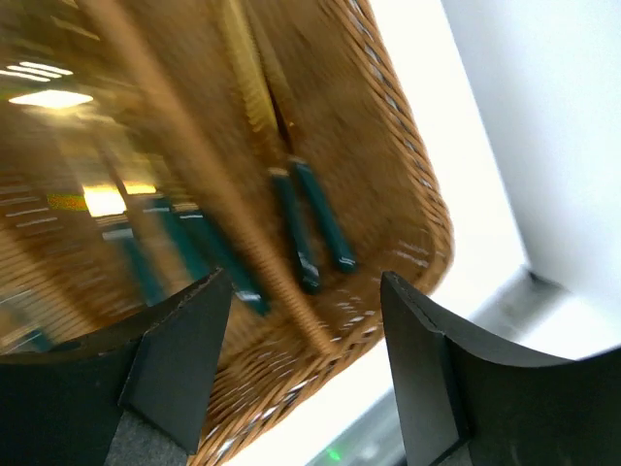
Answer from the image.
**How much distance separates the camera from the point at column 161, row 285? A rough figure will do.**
Around 22 centimetres.

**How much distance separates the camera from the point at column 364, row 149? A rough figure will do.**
Around 24 centimetres.

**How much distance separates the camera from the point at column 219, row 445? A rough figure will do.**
Around 20 centimetres.

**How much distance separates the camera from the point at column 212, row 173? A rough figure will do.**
Around 17 centimetres.

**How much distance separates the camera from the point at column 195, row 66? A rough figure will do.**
Around 21 centimetres.

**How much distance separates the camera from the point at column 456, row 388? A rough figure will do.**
Around 7 centimetres.

